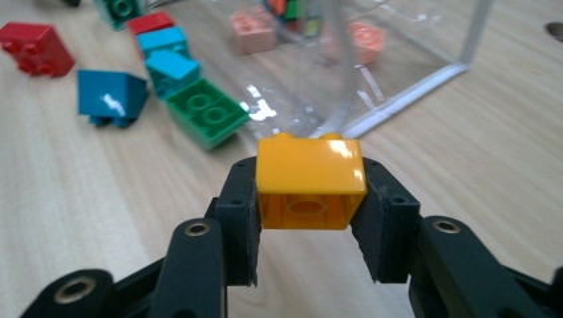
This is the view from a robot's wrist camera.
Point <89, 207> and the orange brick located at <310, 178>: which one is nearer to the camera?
the orange brick located at <310, 178>
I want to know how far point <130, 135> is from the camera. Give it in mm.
192 millimetres
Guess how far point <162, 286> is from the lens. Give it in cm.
5.0 centimetres
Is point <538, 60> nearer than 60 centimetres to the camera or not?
yes
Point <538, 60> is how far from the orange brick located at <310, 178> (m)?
0.312 metres
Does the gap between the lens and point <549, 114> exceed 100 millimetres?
yes
